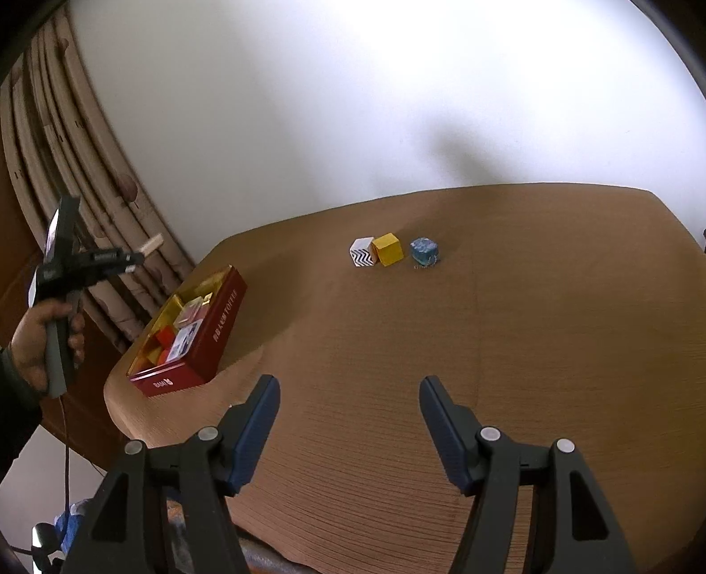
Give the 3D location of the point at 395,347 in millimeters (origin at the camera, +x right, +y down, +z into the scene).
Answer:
(44, 62, 278)

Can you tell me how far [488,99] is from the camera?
0.372 meters

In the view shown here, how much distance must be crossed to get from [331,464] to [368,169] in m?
0.541

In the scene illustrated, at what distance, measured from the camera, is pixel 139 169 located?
74.8 cm

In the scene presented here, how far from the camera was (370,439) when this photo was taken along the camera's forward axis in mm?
208

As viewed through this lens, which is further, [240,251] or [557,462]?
[240,251]

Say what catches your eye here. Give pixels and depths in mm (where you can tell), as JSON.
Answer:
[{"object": "gold case", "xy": [152, 242]}, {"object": "red tin", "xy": [210, 335], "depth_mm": 359}, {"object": "white zigzag cube", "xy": [363, 252], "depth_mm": 394}, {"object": "patterned curtain", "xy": [63, 143]}, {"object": "blue cube", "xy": [424, 252], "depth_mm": 349}, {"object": "brown table", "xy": [487, 354], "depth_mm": 230}]

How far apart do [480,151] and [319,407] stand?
0.511 meters

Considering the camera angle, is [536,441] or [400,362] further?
[400,362]

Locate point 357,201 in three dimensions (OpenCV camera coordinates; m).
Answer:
(0.010, -0.197, 0.617)

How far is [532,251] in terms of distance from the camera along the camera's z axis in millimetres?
306

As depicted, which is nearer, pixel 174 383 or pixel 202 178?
pixel 174 383

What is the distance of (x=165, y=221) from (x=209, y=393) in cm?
90.6

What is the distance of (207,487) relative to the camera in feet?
0.158

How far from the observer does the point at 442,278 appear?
1.091ft

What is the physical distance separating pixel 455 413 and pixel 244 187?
759 millimetres

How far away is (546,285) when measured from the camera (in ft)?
0.848

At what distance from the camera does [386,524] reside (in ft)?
0.476
